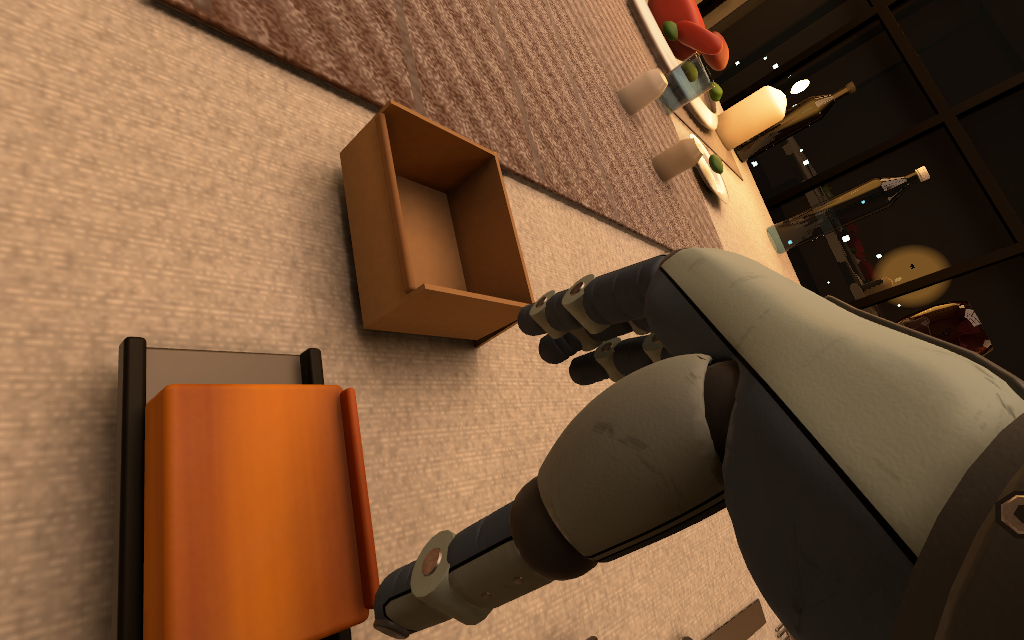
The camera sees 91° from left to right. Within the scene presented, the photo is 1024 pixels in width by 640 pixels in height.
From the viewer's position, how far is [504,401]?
14.46 inches

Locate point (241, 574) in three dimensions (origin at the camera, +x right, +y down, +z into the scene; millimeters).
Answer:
(-85, 80, 161)

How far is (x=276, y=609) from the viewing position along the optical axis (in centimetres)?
16.4

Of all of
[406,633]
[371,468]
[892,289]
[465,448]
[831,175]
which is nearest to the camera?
[406,633]

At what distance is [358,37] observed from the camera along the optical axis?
1.279ft

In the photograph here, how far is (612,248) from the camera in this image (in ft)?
2.038

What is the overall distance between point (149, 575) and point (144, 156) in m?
0.190

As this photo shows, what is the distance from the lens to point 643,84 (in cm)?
83.9

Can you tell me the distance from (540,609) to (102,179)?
0.328 m

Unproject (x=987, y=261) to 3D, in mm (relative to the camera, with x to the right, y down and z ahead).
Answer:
(2222, -273, 2374)

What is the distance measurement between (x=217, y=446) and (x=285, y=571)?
4.8cm

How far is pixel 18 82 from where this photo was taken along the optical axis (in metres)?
0.215

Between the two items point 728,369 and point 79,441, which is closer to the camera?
point 728,369

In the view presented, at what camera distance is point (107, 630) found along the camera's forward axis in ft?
0.566

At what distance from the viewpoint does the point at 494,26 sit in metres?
0.591

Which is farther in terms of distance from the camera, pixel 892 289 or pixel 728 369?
pixel 892 289

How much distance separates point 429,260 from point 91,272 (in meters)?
0.179

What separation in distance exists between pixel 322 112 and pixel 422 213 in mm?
93

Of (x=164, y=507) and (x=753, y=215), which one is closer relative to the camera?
(x=164, y=507)

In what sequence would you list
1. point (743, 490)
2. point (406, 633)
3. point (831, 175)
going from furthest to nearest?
1. point (831, 175)
2. point (406, 633)
3. point (743, 490)

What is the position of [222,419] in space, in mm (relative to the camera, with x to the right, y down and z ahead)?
(-99, 34, 174)

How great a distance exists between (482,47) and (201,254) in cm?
41.6

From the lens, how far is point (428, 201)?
1.199ft
